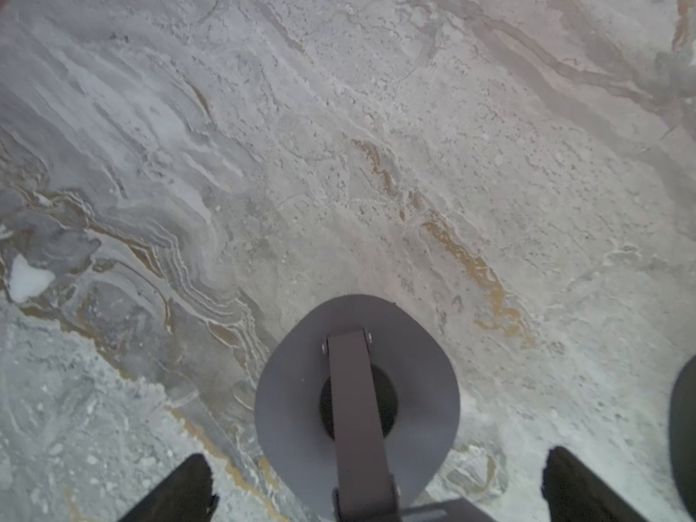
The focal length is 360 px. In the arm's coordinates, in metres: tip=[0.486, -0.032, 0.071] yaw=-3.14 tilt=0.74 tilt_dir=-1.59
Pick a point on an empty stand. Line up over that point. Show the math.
Empty stand: at (297, 396)
Going straight down, the gripper lands at: (373, 468)
Error right in the image ~ -0.032 m
Error up in the image ~ 0.015 m
Image right, in the arm's axes = (cos(yaw), sin(yaw)) = (cos(-3.14), sin(-3.14)) = (-1.000, -0.002)
Image up, in the arm's axes = (-sin(yaw), cos(yaw)) = (0.002, -1.000)
Move = error right * image right + error up * image up = -0.032 * (-1.000, -0.002) + 0.015 * (0.002, -1.000) = (0.032, -0.015) m
New position = tip + move = (0.486, -0.032) + (0.032, -0.015) = (0.518, -0.047) m
Length of the move = sqrt(0.032**2 + (-0.015)**2) = 0.035 m
Lined up already (within 0.02 m)? 0.035 >= 0.02, so no
